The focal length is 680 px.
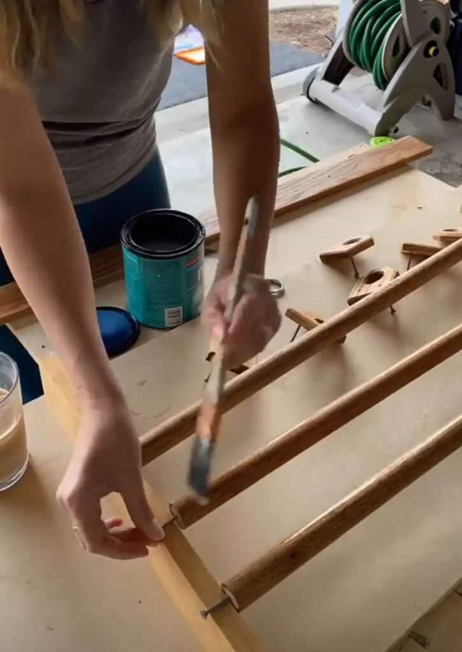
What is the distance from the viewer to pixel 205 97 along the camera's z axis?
214cm

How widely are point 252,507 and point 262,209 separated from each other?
28 centimetres

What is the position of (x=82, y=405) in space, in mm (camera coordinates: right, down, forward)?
(-115, 62, 532)

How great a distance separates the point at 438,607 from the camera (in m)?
0.55

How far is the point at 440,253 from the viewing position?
0.78 metres

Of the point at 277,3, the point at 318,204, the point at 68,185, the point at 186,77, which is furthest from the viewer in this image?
the point at 277,3

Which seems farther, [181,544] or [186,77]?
[186,77]

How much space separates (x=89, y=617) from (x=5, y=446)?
167 millimetres

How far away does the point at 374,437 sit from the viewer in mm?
663

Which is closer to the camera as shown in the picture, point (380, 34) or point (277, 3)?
point (380, 34)

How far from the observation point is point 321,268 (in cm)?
86

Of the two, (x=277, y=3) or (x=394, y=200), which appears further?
(x=277, y=3)

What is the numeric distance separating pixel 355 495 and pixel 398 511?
0.09 m

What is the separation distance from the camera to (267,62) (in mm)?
681

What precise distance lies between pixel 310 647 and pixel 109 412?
233mm

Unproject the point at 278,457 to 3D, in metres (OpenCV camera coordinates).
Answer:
(0.04, 0.11, 0.56)

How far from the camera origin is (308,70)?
92.4 inches

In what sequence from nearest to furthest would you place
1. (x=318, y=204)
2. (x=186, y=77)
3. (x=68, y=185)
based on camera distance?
(x=68, y=185)
(x=318, y=204)
(x=186, y=77)

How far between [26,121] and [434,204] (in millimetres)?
629

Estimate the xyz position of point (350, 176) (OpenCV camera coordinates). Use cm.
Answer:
(18, -23, 104)

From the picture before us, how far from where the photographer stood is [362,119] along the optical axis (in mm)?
1958

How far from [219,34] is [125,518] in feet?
1.47

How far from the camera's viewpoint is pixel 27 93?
1.84ft
